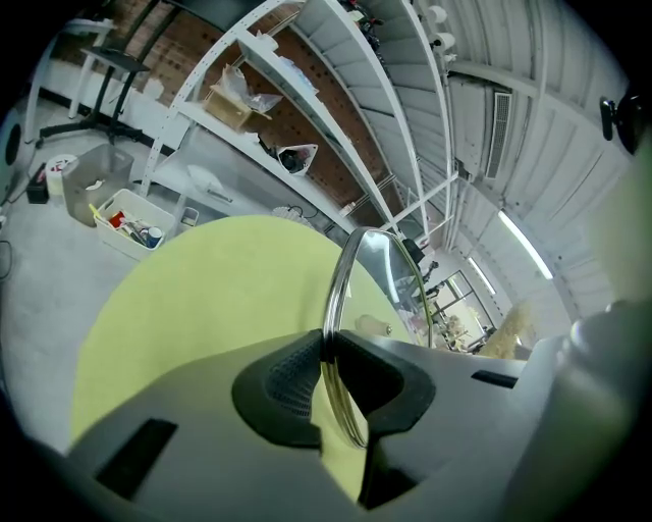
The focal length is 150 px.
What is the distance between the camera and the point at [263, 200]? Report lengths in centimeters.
The depth is 135.5 centimeters.

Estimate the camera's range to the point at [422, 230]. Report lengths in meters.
It's about 2.457 meters away.

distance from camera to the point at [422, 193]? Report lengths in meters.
Depth: 1.467 meters.

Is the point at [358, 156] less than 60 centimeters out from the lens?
nope

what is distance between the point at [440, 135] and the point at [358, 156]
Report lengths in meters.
Somewhere around 0.940 meters.

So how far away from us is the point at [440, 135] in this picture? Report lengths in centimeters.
Close to 100.7 centimeters.

